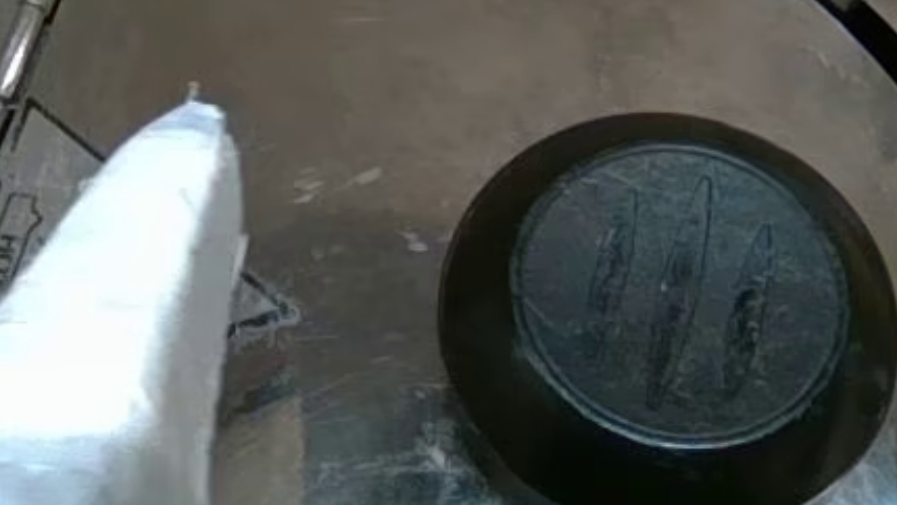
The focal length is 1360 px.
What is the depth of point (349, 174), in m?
0.152
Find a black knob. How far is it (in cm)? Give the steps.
Pixel: (670, 301)
Endpoints: (455, 390), (883, 263)
Apparent size = √((883 − 455)² + (390 − 263)²) = 446 px
Physical size ≈ 4.2 cm
Distance from the camera = focal length × physical size ÷ apparent size = 1360 × 4.2 ÷ 446 = 12.8 cm
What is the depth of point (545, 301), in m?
0.123
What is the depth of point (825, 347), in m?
0.123
